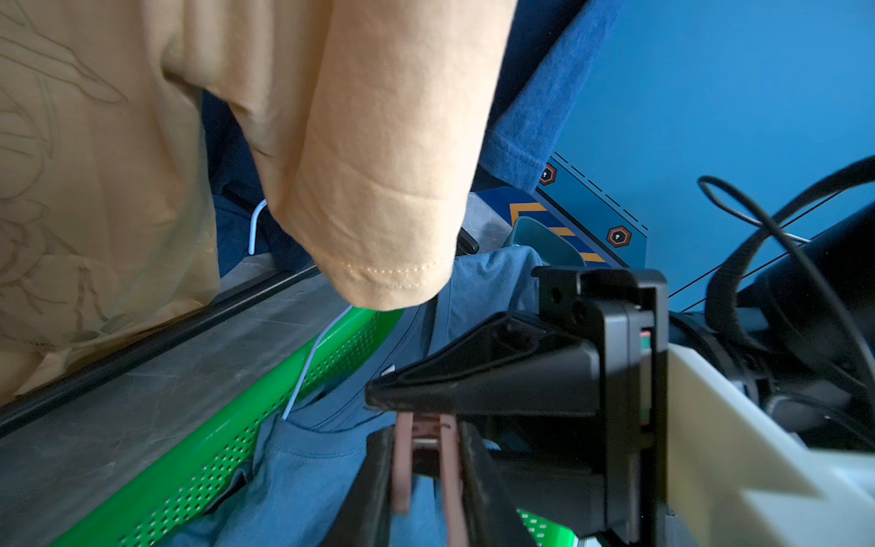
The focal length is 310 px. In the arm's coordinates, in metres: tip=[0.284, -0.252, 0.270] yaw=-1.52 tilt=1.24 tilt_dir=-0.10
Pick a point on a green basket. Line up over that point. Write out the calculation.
Green basket: pixel (168, 494)
Going straight down, the gripper lands at: (410, 454)
Error right in the image: about -0.096 m
Error up in the image: about 0.004 m
Image right, in the arm's axes = (cos(yaw), sin(yaw)) = (cos(-1.52), sin(-1.52)) = (0.051, -0.999)
Image up, in the arm's axes = (-sin(yaw), cos(yaw)) = (0.999, 0.051)
Move = error right * image right + error up * image up = -0.096 * (0.051, -0.999) + 0.004 * (0.999, 0.051) = (-0.001, 0.096) m
Goal = tip + move = (0.284, -0.252) + (-0.001, 0.096) = (0.283, -0.156) m
Length of the move = sqrt((-0.001)^2 + 0.096^2) = 0.096 m
Lined up already (within 0.02 m)? 0.096 >= 0.02, so no
